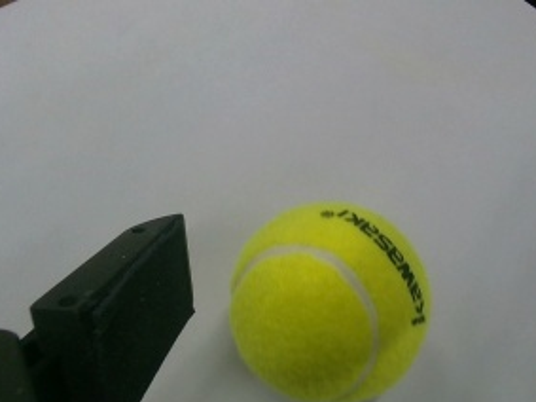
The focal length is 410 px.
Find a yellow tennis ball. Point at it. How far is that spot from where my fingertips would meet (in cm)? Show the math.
Where the fingertips would meet: at (364, 235), depth ~ 11.2 cm
Yellow tennis ball: at (332, 304), depth ~ 11.0 cm
Forward = object depth - fingertip depth = 11.0 - 11.2 = -0.2 cm
Right of the fingertips ~ -0.9 cm
Down from the fingertips ~ 1.8 cm
Total distance = sqrt(forward**2 + right**2 + down**2) = sqrt((-0.2)**2 + (-0.9)**2 + 1.8**2) = 2.0 cm
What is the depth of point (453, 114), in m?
0.24
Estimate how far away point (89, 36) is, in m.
0.20
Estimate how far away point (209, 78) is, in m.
0.21
